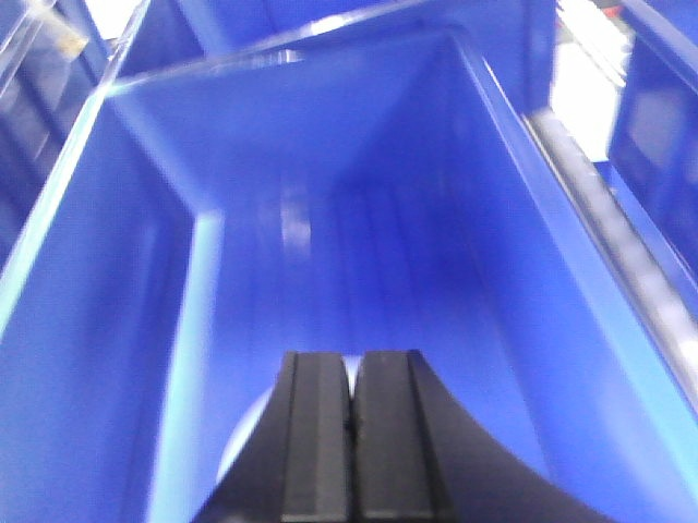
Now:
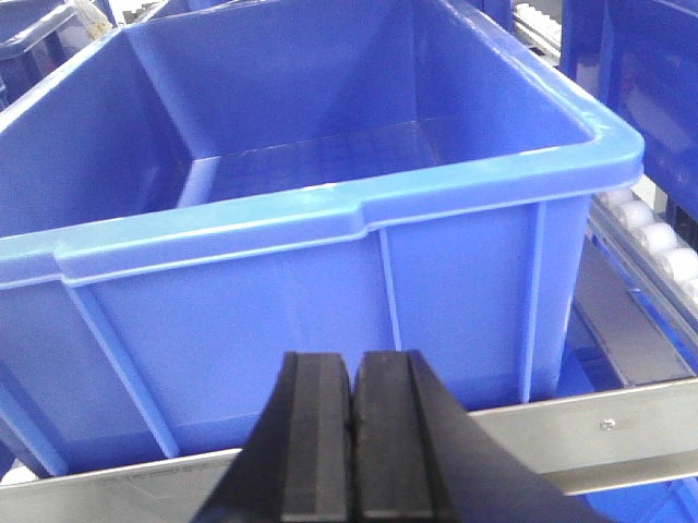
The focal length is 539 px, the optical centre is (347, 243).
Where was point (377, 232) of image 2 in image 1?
out of view
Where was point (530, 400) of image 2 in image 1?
out of view
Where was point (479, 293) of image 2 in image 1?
out of view
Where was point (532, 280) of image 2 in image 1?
out of view
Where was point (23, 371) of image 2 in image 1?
out of view
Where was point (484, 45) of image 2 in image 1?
[566, 254]
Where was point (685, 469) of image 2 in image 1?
out of view
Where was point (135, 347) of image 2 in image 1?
out of view
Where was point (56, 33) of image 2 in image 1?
[23, 67]
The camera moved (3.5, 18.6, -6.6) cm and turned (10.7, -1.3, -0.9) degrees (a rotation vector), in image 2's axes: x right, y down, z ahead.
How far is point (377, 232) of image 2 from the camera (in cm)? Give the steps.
In image 1: out of view, so can't triangulate
Depth: about 22.2 cm
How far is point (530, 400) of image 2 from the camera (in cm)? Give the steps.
In image 1: out of view, so can't triangulate
Depth: about 30.0 cm
